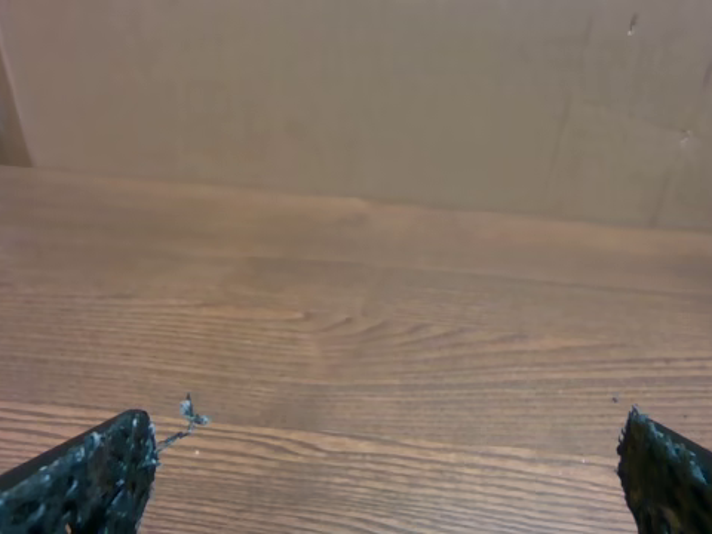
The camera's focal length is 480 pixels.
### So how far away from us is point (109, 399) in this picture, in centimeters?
Roughly 32.3cm

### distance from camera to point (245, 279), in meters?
Roughly 0.453m

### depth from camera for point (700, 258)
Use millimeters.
Roughly 520mm

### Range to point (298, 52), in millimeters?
Roughly 555mm

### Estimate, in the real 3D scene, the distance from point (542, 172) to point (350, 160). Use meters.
Roughly 0.239m

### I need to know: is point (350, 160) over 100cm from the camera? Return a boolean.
False

